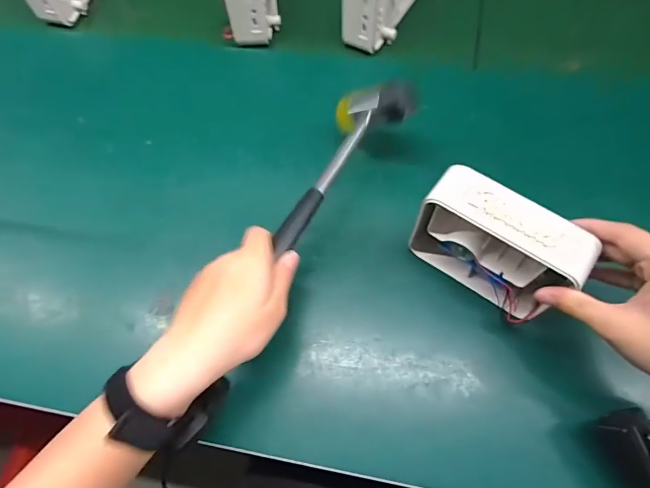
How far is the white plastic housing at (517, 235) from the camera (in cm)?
33.4
